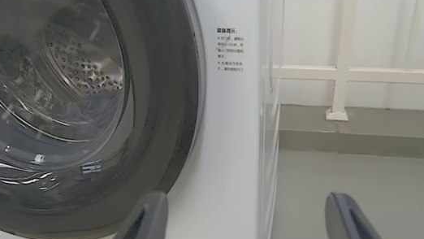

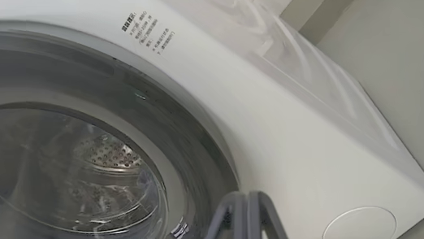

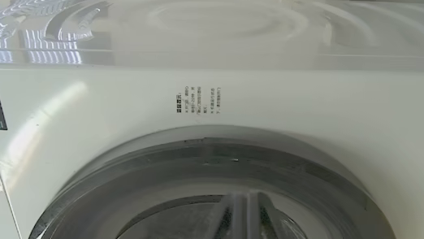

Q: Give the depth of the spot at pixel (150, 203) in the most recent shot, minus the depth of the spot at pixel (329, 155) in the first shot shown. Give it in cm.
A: -70.1 centimeters
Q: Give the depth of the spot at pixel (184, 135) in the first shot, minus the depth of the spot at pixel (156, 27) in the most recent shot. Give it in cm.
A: -10.0 centimeters
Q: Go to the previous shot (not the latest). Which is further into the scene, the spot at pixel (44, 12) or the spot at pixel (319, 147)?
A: the spot at pixel (319, 147)
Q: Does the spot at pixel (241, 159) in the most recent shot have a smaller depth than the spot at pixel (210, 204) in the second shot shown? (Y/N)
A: Y
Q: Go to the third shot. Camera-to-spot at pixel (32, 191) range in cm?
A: 45.4 centimeters
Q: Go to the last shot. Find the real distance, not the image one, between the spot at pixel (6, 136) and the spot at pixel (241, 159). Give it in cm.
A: 24.9 centimeters
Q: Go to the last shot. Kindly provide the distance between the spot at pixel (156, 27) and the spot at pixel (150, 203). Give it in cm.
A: 22.9 centimeters
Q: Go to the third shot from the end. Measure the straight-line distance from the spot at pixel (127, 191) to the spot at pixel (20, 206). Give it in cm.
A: 15.9 centimeters
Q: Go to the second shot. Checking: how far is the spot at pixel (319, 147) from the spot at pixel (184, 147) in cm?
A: 15.6 centimeters
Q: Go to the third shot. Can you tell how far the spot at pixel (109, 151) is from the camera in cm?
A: 42.1 centimeters
